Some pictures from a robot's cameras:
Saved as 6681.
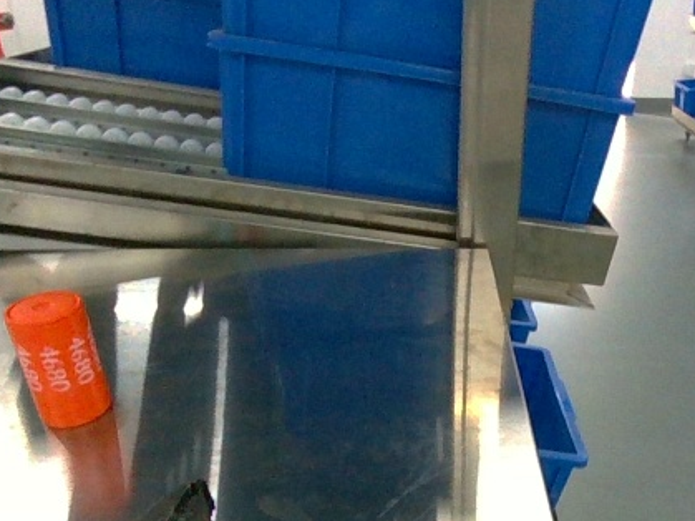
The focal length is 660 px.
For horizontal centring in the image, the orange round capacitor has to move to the right.
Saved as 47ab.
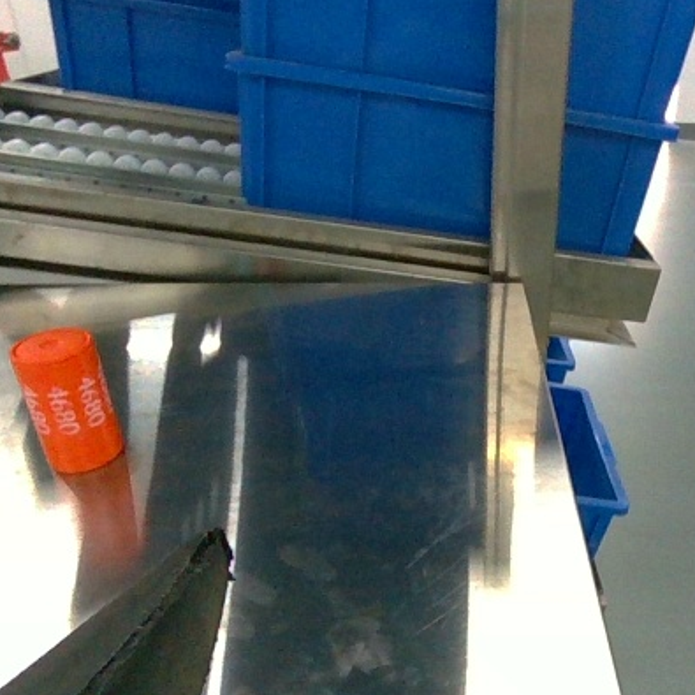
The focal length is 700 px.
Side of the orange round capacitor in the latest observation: left.
